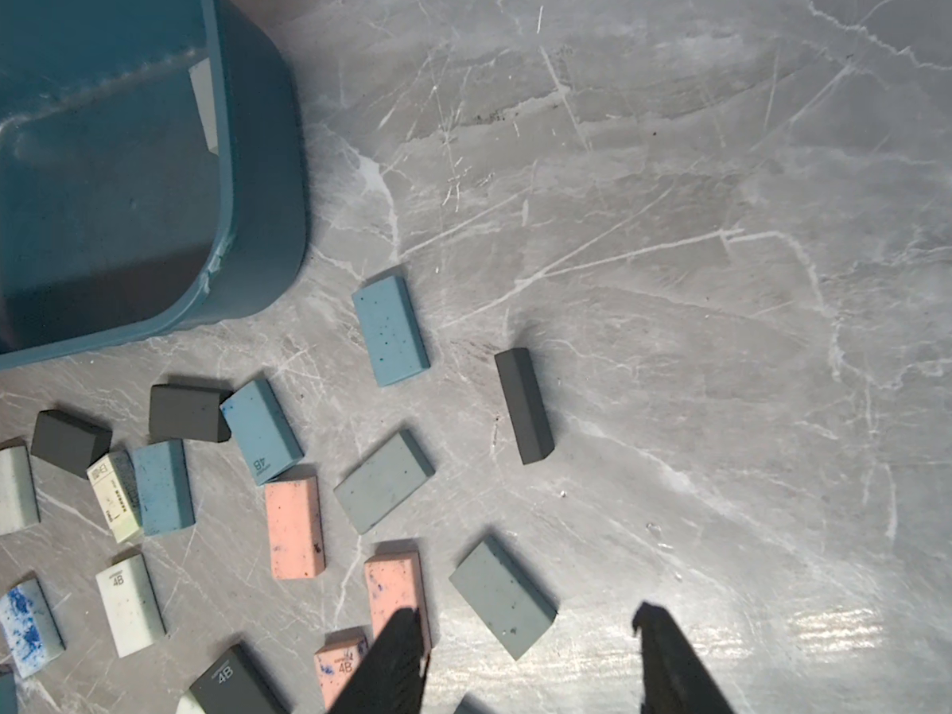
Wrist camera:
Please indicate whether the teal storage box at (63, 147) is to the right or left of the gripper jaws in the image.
left
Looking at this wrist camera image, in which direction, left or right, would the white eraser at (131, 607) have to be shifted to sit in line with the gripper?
right
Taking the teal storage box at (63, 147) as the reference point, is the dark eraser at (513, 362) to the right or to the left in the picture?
right
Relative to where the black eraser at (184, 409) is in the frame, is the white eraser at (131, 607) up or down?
down
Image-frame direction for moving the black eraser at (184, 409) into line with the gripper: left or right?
right
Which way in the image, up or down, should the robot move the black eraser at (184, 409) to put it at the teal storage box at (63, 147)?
up
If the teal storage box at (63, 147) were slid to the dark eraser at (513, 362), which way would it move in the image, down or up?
down
